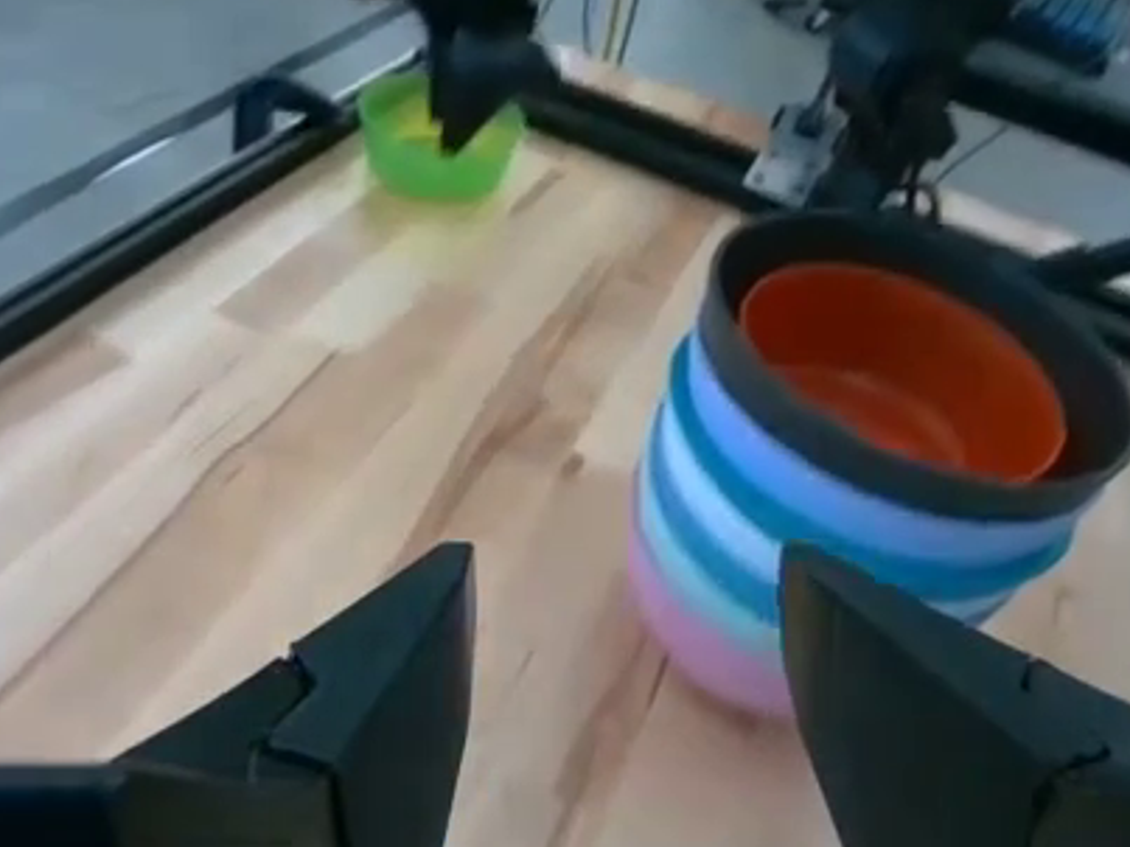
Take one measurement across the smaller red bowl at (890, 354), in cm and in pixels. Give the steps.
Physical size: about 12.0 cm
Edge pixels: (753, 291), (1061, 445)
Apparent size = sqrt((1061 - 753)^2 + (445 - 291)^2) = 344 px
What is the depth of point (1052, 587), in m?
0.482
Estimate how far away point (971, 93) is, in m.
0.936
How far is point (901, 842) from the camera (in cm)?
7.7
